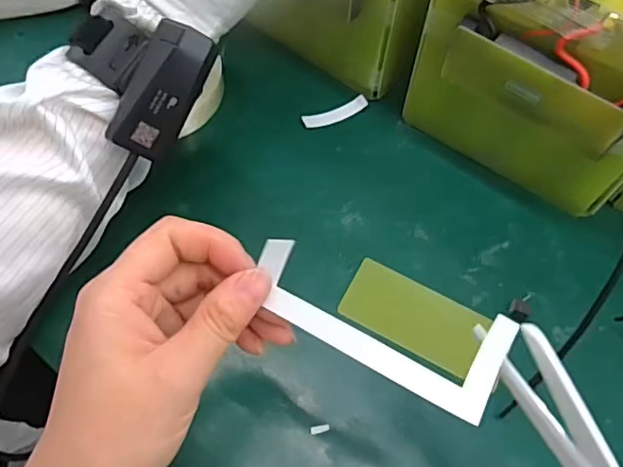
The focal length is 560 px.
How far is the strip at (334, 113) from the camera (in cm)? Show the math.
Edge pixels: (303, 126), (367, 102)
Real size: about 5.0 cm
Size in the image = sqrt((367 - 303)^2 + (126 - 102)^2) = 68 px
Depth = focal length * real size / size in the image = 560 * 5.0 / 68 = 41.2 cm
